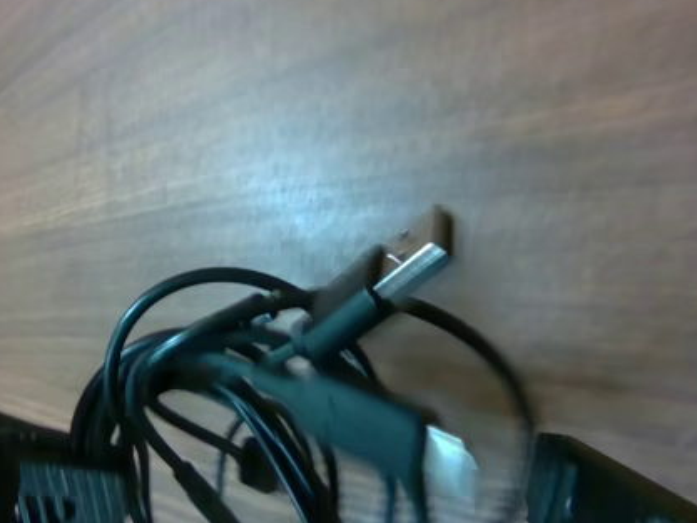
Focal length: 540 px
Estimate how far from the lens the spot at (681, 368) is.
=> About 16.9 centimetres.
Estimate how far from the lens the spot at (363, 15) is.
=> About 23.9 centimetres.
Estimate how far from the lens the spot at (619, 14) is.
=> About 18.4 centimetres.
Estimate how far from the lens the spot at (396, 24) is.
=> About 23.0 centimetres.
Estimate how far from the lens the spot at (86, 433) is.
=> About 15.4 centimetres.
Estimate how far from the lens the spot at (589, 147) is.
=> About 18.6 centimetres.
